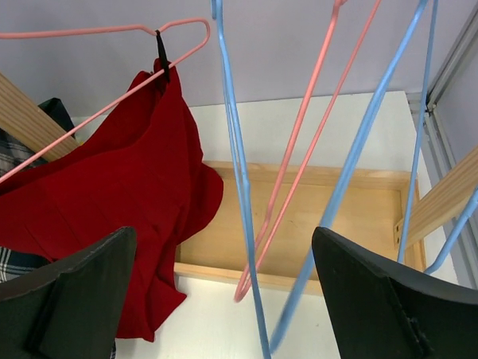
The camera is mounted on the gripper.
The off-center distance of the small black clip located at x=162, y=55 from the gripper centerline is 7 cm left.
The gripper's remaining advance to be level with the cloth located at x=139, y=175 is 19 cm.
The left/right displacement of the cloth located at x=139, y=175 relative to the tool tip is 11 cm left.
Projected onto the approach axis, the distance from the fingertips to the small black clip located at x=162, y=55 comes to 27 cm.
